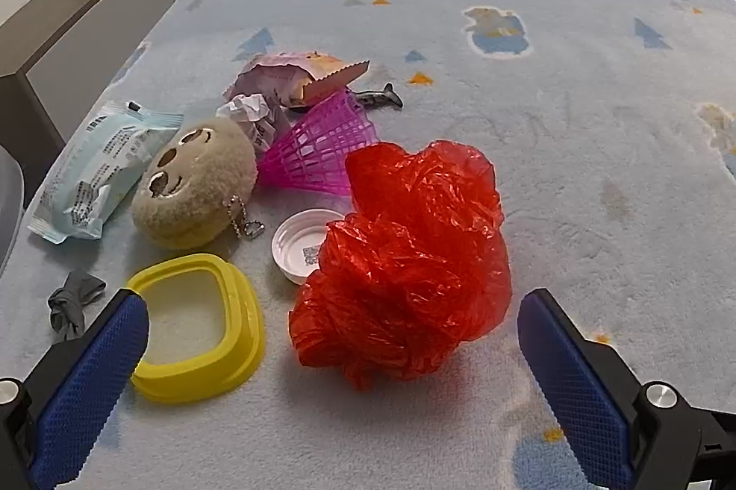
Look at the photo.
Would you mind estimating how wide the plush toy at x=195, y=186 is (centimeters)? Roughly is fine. 7 centimeters.
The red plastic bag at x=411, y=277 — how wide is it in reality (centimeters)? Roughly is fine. 7 centimeters.
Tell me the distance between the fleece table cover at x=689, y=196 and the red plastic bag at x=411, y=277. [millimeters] 193 millimeters.
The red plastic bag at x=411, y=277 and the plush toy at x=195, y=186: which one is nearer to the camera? The red plastic bag.
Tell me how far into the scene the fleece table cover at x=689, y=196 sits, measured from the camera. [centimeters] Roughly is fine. 21 centimeters.
